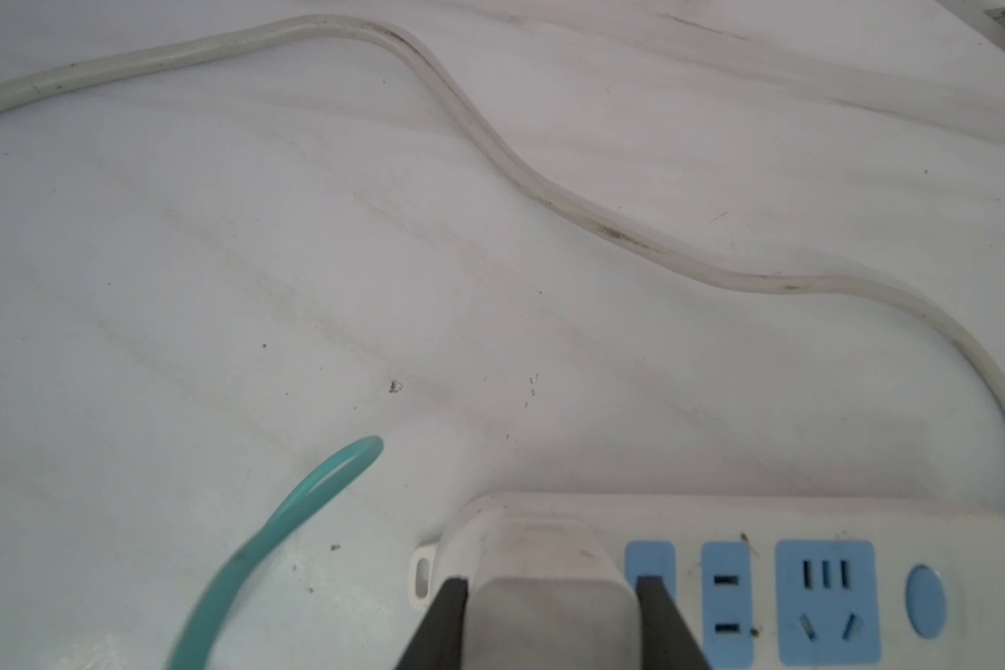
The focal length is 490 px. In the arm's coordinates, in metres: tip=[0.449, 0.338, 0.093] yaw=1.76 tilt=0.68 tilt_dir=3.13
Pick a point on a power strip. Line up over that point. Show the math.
Power strip: at (977, 547)
Spot straight below the gripper: (517, 540)
Offset right in the image ≈ 0.147 m
Offset up in the image ≈ 0.000 m
Image right, in the arm's axes = (cos(yaw), sin(yaw)) = (cos(1.76), sin(1.76)) = (-0.188, 0.982)
Image up, in the arm's axes = (-sin(yaw), cos(yaw)) = (-0.982, -0.188)
Move = offset right * image right + offset up * image up = 0.147 * (-0.188, 0.982) + 0.000 * (-0.982, -0.188) = (-0.028, 0.144) m
Goal = tip + move = (0.449, 0.338) + (-0.028, 0.144) = (0.421, 0.482) m
Distance to move = sqrt((-0.028)^2 + 0.144^2) = 0.147 m
Lined up before the move (within 0.02 m)? 0.147 >= 0.02, so no
